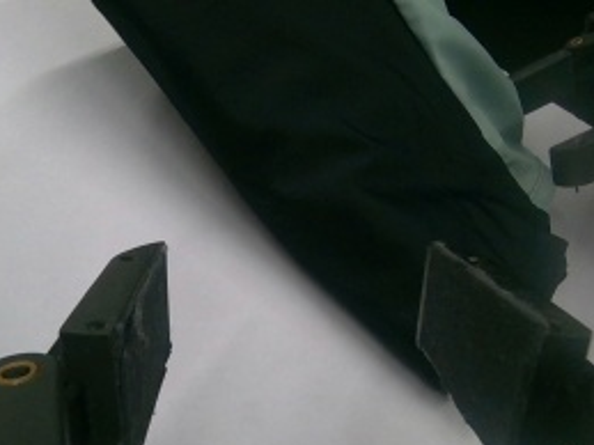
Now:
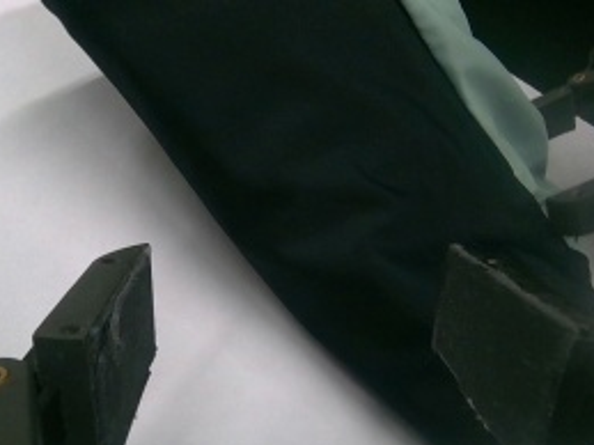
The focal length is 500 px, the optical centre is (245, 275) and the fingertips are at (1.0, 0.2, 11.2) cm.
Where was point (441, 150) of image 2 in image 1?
[417, 107]
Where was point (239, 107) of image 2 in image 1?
[242, 65]
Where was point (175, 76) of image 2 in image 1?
[187, 38]
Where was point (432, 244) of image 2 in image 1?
[411, 189]
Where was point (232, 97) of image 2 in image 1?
[236, 56]
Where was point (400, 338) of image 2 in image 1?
[378, 262]
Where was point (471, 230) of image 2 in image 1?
[445, 182]
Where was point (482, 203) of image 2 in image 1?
[456, 156]
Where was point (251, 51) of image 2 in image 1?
[252, 17]
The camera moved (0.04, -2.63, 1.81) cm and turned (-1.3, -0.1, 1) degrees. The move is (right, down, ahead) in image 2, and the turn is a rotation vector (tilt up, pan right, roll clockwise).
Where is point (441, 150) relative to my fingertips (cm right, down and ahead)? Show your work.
Match in image 1: (417, 107)
Lens distortion: small
Corrected for the turn = (417, 107) rotated by (1.3, 0.1, -1) degrees = (416, 91)
Disparity in y = 91 − 150 = -59 px
Pixels from centre = 91 − 275 = -184 px
Depth = (focal length × move down − pixels from centre × move ahead) ÷ disparity = (500 × (-2.63) − (-184) × 1.81) ÷ (-59) = (-1315 − (-333.04)) ÷ (-59) = -981.96 ÷ (-59) = 16.6 cm
Right of the camera = (x − centre x) × depth ÷ focal length = (441 − 245) × 16.6 ÷ 500 = 6.5 cm
Down from the camera = (y − centre y) × depth ÷ focal length = (150 − 275) × 16.6 ÷ 500 = -4.2 cm
Offset = (right, down, depth) − fingertips = (6.5, -4.2, 16.6) − (1.0, 0.2, 11.2) = (5.5, -4.4, 5.4) cm
Between the fingers? no
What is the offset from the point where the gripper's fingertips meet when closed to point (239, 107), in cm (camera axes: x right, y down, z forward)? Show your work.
Match in image 1: (242, 65)
Lens distortion: small
Corrected for the turn = (242, 65) rotated by (1.3, 0.1, -1) degrees = (239, 52)
Disparity in y = 52 − 107 = -55 px
Pixels from centre = 52 − 275 = -223 px
Depth = (focal length × move down − pixels from centre × move ahead) ÷ disparity = (500 × (-2.63) − (-223) × 1.81) ÷ (-55) = (-1315 − (-403.63)) ÷ (-55) = -911.37 ÷ (-55) = 16.6 cm
Right of the camera = (x − centre x) × depth ÷ focal length = (239 − 245) × 16.6 ÷ 500 = -0.2 cm
Down from the camera = (y − centre y) × depth ÷ focal length = (107 − 275) × 16.6 ÷ 500 = -5.6 cm
Offset = (right, down, depth) − fingertips = (-0.2, -5.6, 16.6) − (1.0, 0.2, 11.2) = (-1.2, -5.8, 5.4) cm
Between the fingers? no
